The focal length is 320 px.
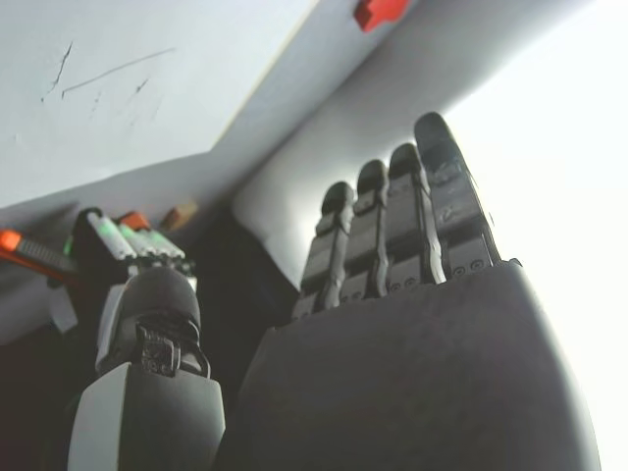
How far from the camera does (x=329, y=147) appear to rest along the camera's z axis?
0.44 metres

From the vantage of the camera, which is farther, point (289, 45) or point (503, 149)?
point (503, 149)

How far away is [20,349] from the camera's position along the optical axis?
1.718 ft

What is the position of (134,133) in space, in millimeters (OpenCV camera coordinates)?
(-138, -80, 221)

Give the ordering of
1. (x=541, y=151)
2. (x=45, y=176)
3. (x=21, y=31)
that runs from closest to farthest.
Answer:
1. (x=21, y=31)
2. (x=45, y=176)
3. (x=541, y=151)

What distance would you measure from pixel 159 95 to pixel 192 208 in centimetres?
29.4

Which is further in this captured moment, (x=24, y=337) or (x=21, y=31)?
(x=24, y=337)

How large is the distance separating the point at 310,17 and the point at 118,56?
0.13 metres

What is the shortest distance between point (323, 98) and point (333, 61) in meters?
0.08

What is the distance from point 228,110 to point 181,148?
0.181 feet

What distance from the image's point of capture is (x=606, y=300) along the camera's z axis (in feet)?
1.24

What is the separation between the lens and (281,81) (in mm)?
291

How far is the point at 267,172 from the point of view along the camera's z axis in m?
0.51

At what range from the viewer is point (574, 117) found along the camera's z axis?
31.1 cm

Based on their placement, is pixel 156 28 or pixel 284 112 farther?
pixel 284 112

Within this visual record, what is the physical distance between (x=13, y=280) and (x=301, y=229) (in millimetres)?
340

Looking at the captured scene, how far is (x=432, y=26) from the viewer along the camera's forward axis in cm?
32.2

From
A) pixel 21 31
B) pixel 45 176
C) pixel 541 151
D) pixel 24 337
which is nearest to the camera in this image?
pixel 21 31

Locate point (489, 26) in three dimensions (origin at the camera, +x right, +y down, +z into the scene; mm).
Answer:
(144, -211, 299)

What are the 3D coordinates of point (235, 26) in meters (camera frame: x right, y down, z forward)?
(-0.058, -0.130, 0.186)

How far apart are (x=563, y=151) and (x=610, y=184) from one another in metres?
0.06

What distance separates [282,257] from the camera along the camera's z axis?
0.56 metres

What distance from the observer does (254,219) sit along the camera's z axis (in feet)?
1.87
